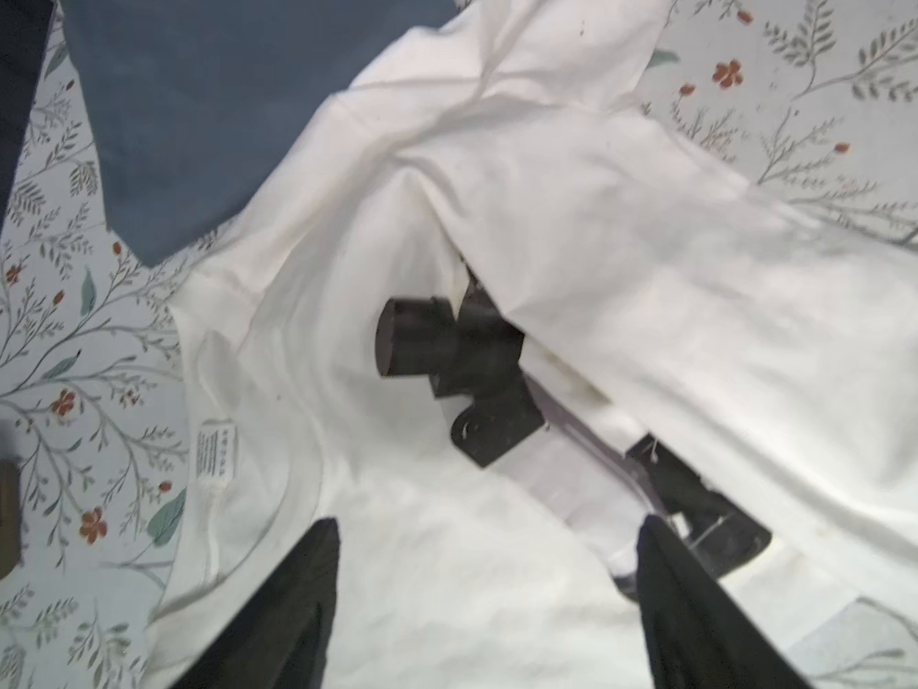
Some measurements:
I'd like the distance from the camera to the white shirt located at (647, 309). Roughly 23 centimeters
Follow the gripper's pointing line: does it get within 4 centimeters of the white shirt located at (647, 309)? No
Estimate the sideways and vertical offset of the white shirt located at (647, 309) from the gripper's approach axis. Right: 8 centimeters and down: 3 centimeters
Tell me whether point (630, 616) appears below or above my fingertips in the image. Below
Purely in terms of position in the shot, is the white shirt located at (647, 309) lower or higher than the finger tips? Higher
